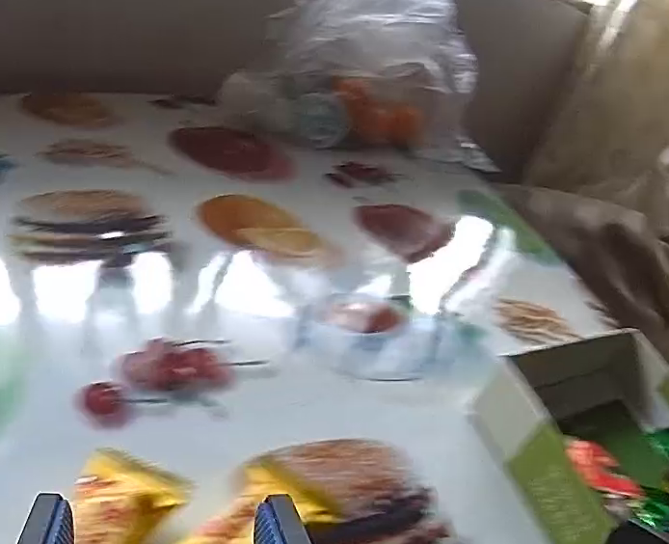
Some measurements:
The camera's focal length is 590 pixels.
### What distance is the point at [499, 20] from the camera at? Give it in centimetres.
approximately 67.8 centimeters

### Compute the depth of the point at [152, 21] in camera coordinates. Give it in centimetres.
approximately 50.0 centimeters

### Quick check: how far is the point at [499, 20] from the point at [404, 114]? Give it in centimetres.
approximately 29.1 centimeters

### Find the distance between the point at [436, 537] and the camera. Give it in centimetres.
approximately 22.5 centimeters

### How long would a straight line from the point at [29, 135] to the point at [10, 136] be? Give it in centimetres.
approximately 1.5 centimeters

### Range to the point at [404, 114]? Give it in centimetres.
approximately 50.6 centimeters

